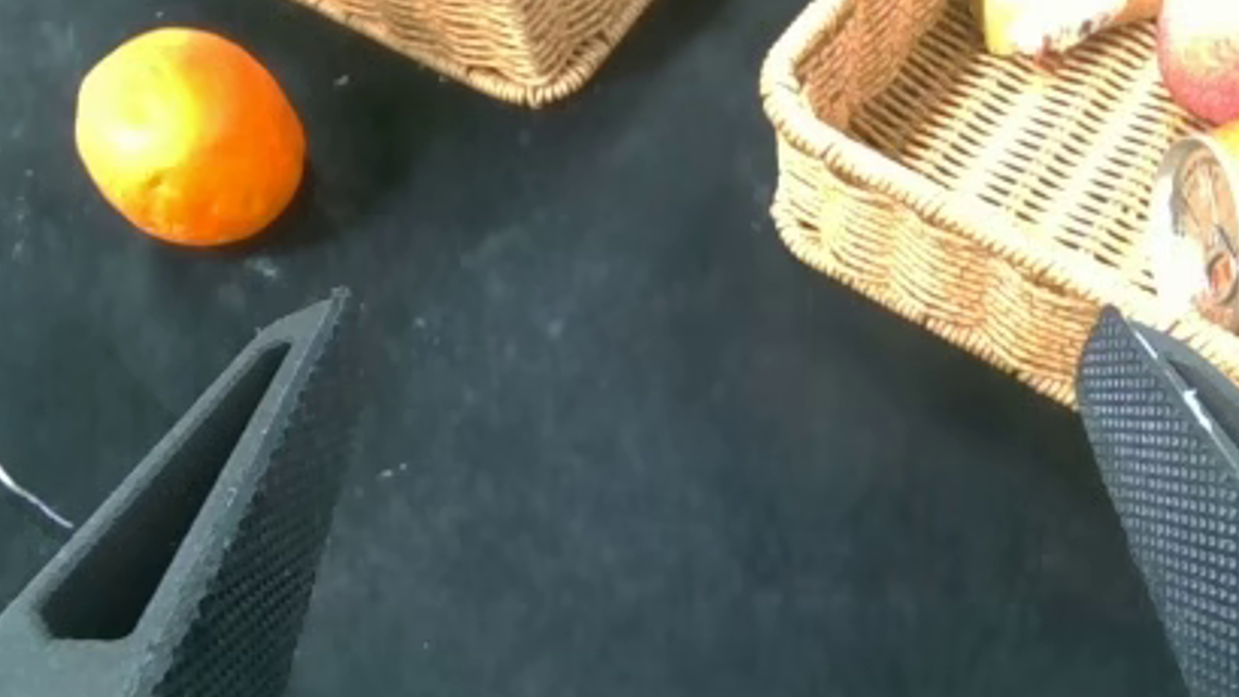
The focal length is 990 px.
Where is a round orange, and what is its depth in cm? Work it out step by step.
Pixel: (192, 131)
Opposite edges: (107, 198), (275, 78)
Size in pixels = sqrt((275 - 107)**2 + (198 - 78)**2) = 206 px
Real size ~ 7.0 cm
Distance from the camera = focal length * real size / size in pixels = 990 * 7.0 / 206 = 33.6 cm
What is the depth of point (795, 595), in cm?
28.8
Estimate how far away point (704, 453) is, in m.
0.31
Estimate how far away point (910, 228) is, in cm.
27.7
